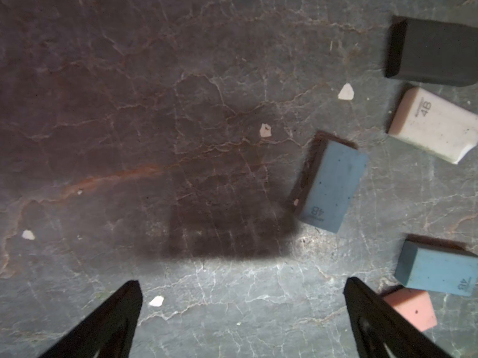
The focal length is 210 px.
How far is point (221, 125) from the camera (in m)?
0.113
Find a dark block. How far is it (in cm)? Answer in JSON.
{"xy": [437, 52], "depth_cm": 10.4}
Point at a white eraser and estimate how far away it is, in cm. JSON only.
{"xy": [433, 124], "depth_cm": 11.0}
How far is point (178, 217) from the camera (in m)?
0.119
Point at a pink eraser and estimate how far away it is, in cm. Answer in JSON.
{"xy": [410, 302], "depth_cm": 12.7}
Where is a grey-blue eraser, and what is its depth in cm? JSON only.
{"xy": [338, 169], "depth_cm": 11.1}
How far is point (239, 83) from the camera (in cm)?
11.0
